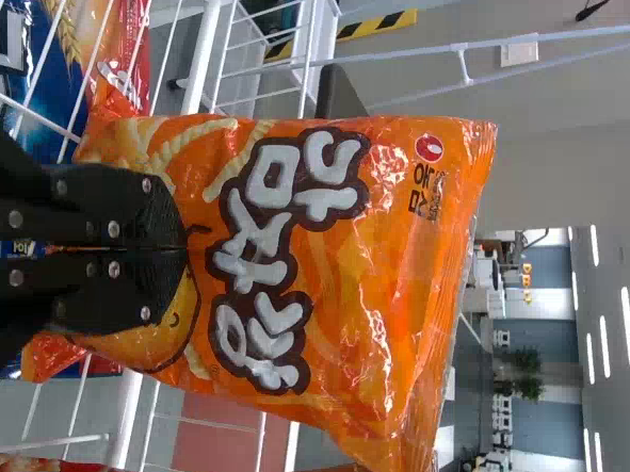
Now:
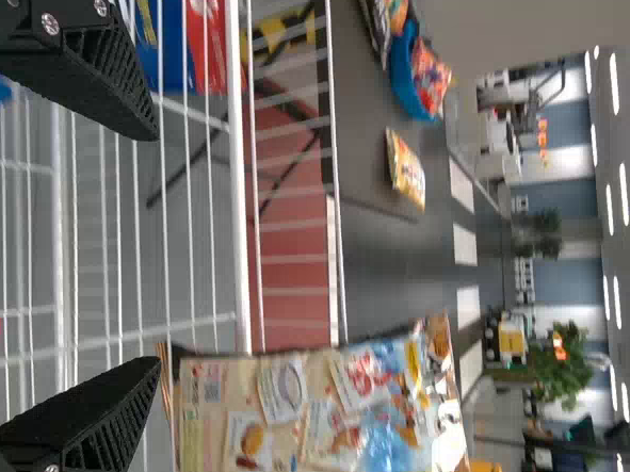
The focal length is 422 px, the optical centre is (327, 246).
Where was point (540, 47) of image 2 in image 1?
[532, 216]
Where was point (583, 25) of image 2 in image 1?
[573, 205]
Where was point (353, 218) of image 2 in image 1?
hidden
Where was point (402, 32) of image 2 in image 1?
hidden
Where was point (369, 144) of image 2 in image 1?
hidden
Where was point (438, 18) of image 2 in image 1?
hidden
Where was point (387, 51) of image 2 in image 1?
hidden
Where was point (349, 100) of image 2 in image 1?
hidden
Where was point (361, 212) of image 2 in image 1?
hidden
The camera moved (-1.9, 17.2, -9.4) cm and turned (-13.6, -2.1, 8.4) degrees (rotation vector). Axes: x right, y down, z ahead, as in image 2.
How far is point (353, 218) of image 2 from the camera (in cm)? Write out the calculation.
In image 1: hidden, so can't triangulate
Depth ≈ 112.7 cm
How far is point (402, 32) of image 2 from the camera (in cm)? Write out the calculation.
In image 1: hidden, so can't triangulate
Depth ≈ 129.7 cm
